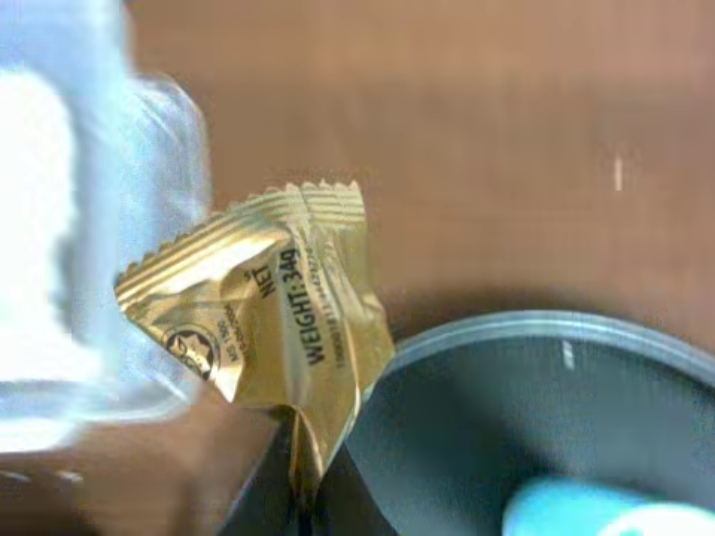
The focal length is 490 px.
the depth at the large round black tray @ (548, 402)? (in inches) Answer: ~11.0 in
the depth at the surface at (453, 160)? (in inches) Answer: ~12.1 in
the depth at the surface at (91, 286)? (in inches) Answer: ~9.9 in
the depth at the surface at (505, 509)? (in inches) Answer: ~10.4 in
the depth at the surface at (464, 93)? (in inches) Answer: ~12.5 in
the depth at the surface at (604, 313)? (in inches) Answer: ~11.7 in
